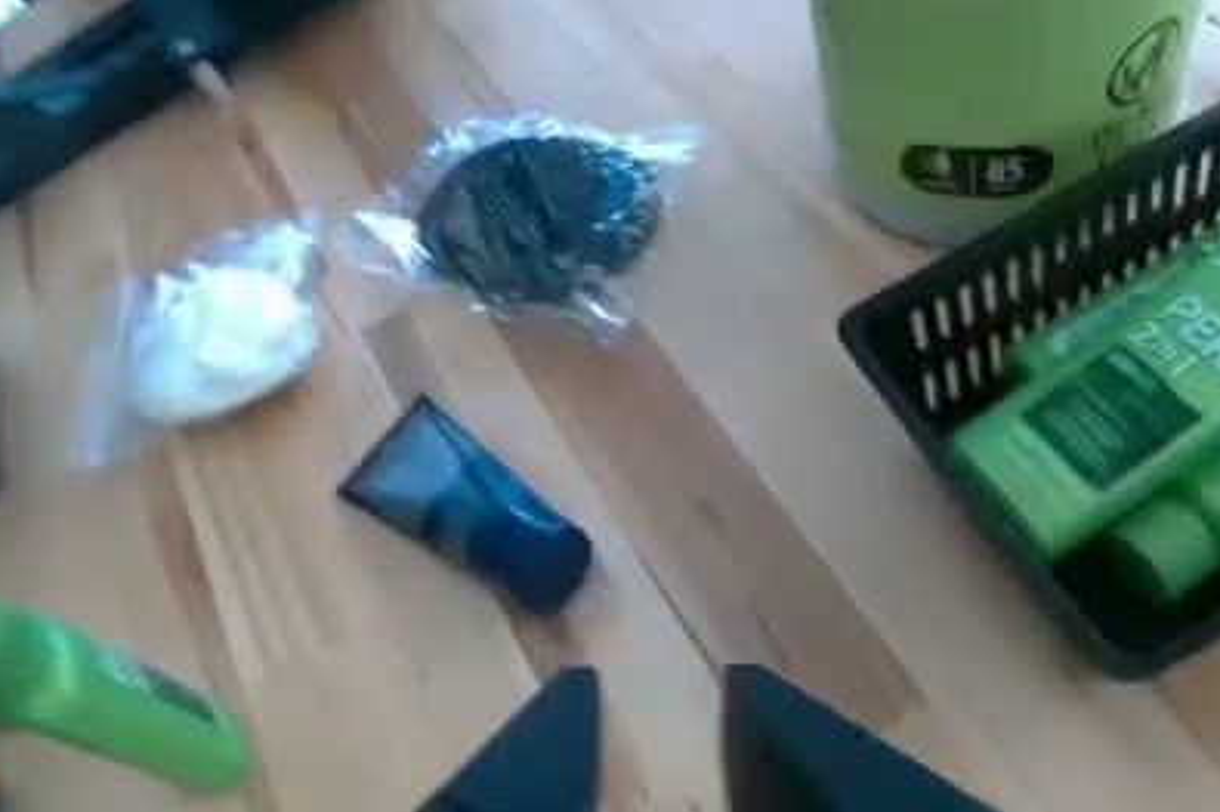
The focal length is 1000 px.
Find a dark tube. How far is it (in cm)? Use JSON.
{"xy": [430, 483], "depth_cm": 32.0}
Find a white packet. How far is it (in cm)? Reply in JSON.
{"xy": [211, 328], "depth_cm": 36.9}
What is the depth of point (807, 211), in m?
0.341
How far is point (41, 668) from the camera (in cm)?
24.7
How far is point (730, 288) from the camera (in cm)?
33.6
